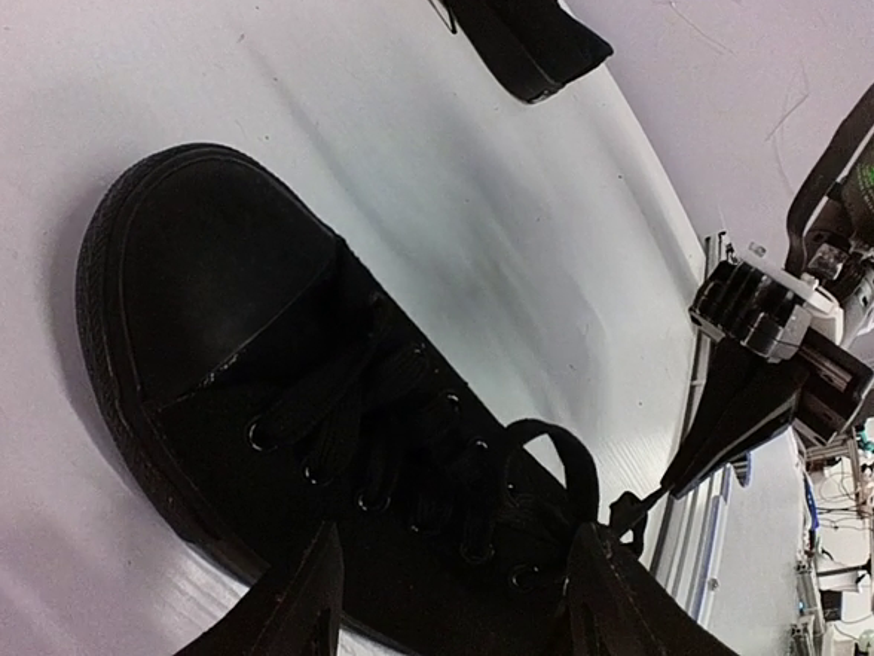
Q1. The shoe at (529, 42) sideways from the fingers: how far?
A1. Estimate: 0.042 m right.

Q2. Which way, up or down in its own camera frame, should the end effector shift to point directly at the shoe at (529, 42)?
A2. Up, in its own frame.

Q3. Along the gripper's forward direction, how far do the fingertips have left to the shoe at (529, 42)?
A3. Approximately 0.284 m.

